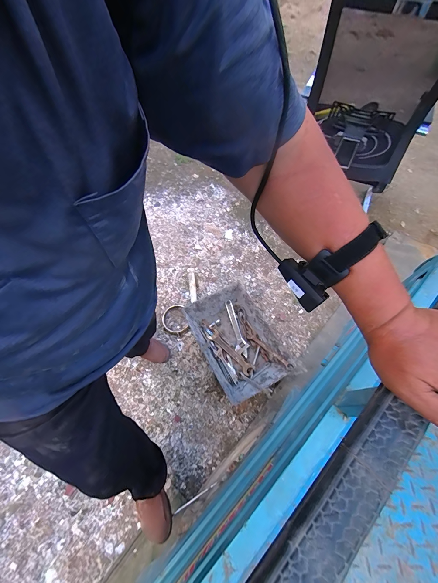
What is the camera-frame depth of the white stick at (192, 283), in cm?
136.2
